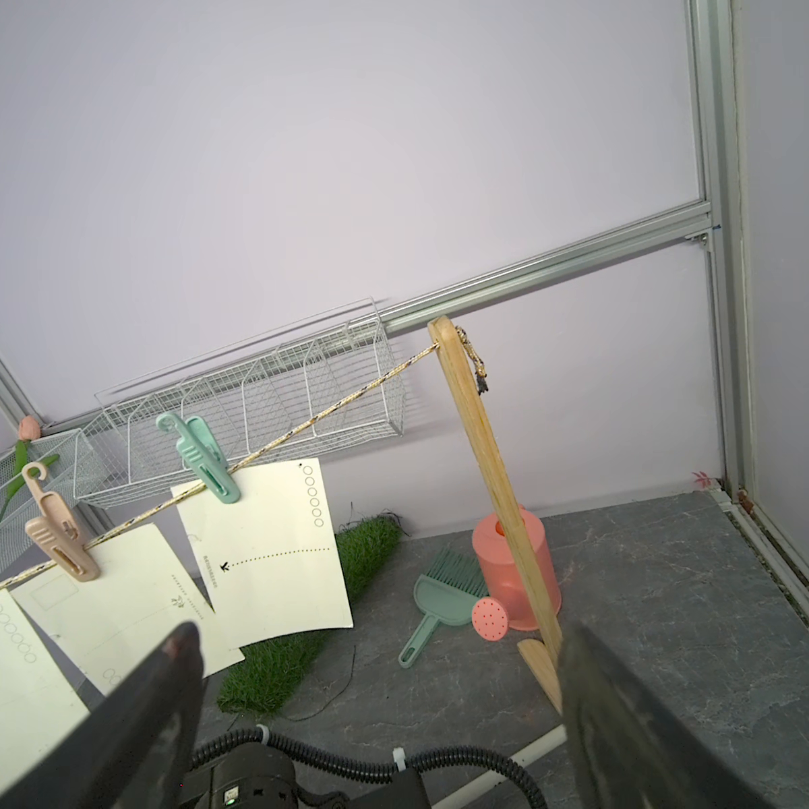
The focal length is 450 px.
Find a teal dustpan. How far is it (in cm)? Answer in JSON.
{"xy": [450, 588], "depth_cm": 70.5}
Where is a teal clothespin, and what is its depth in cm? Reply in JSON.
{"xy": [199, 447], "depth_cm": 28.0}
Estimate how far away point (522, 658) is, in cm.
58.1
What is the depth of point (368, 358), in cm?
70.8
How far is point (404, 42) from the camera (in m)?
0.53
